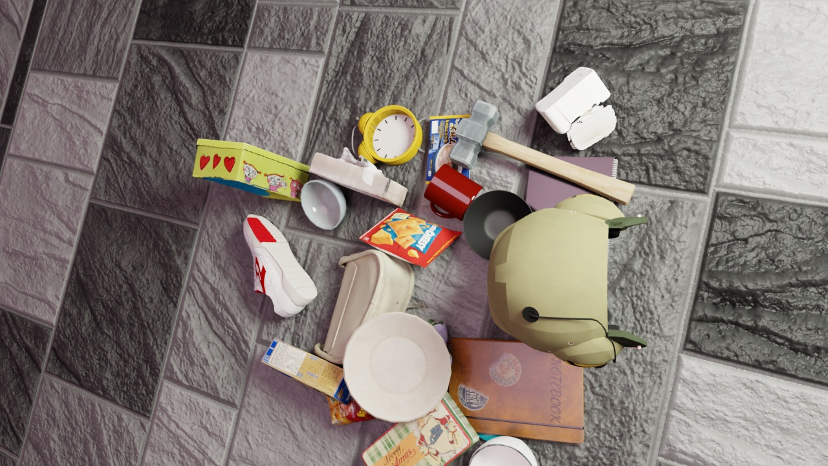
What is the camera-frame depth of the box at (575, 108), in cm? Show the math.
Edge pixels: (562, 81), (608, 135)
Actual size parallel to the image plane: about 12.3 cm
Apparent size = sqrt((608 - 562)^2 + (135 - 81)^2) = 71 px
Focal length: about 590 px
Depth = focal length * actual size / apparent size = 590 * 12.3 / 71 = 102.2 cm
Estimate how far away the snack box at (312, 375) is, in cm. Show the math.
Edge pixels: (263, 355), (351, 398)
Actual size parallel to the image plane: about 18.8 cm
Apparent size = sqrt((351 - 263)^2 + (398 - 355)^2) = 98 px
Depth = focal length * actual size / apparent size = 590 * 18.8 / 98 = 113.2 cm
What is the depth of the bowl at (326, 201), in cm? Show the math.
Edge pixels: (323, 179), (323, 229)
Actual size parallel to the image plane: about 10.2 cm
Apparent size = 229 - 179 = 50 px
Depth = focal length * actual size / apparent size = 590 * 10.2 / 50 = 120.4 cm
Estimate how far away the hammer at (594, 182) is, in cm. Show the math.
Edge pixels: (456, 142), (634, 186)
Actual size parallel to the image plane: about 31.9 cm
Apparent size = sqrt((634 - 456)^2 + (186 - 142)^2) = 183 px
Depth = focal length * actual size / apparent size = 590 * 31.9 / 183 = 102.8 cm
